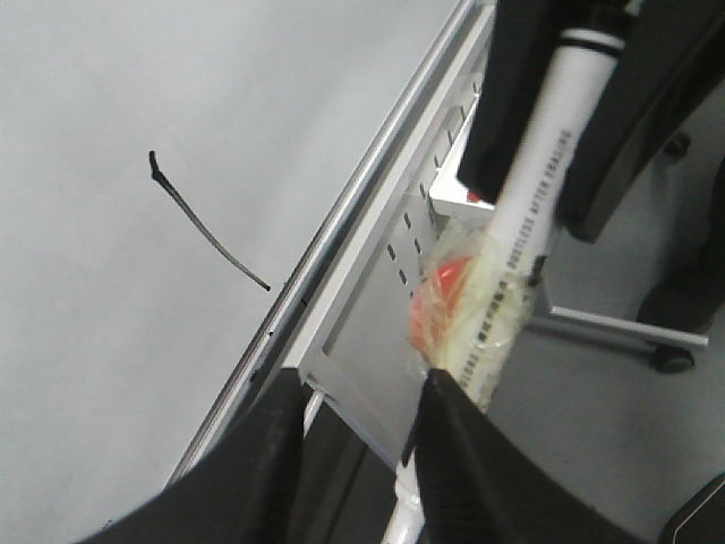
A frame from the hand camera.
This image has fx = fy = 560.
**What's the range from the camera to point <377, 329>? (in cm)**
53 centimetres.

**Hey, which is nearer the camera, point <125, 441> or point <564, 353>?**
Point <125, 441>.

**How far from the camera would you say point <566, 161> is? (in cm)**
11 centimetres.

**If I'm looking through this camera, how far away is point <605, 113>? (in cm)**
10 centimetres.

